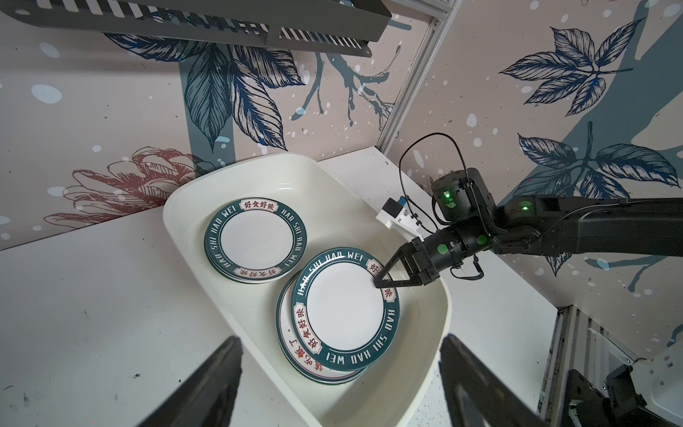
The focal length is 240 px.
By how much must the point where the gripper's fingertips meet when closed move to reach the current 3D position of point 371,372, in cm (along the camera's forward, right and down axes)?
(29.5, 5.3, 19.8)

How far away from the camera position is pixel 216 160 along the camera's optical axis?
1.697 ft

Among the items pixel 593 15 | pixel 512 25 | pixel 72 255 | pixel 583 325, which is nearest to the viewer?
pixel 72 255

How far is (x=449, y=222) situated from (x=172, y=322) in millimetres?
453

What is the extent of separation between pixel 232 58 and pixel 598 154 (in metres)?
0.779

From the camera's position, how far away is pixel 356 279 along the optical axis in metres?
0.432

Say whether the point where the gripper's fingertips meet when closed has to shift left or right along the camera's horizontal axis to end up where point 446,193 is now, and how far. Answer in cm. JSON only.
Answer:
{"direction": "right", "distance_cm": 16.0}

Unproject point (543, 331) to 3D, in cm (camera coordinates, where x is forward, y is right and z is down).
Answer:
(56.4, 47.9, 27.2)

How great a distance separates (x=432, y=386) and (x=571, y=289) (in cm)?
53.6

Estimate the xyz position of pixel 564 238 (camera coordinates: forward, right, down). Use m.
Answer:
(0.300, 0.281, 0.036)

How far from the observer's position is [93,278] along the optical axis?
35.6cm

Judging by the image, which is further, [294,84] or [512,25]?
[512,25]

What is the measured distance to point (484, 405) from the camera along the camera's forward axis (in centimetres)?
6.7

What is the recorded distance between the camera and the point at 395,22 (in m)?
0.602

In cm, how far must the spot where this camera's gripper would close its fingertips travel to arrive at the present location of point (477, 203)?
32.2

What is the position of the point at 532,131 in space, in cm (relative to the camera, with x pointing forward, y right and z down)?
(59.8, 48.1, -18.0)

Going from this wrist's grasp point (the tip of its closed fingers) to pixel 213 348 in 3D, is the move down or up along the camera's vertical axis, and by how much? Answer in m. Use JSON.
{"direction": "down", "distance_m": 0.138}

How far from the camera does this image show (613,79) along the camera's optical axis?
1.580ft

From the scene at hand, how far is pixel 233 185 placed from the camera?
48.7cm

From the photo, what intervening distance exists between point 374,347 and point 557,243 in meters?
0.287

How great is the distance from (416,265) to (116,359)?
42.5 cm

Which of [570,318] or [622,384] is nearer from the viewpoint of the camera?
[622,384]

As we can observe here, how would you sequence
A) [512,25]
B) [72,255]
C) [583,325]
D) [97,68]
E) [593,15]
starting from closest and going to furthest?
[97,68], [72,255], [593,15], [512,25], [583,325]

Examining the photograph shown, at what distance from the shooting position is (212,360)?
0.078 m

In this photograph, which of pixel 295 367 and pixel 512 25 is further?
pixel 512 25

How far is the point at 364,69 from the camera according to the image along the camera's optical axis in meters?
0.642

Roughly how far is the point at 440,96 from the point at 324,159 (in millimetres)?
399
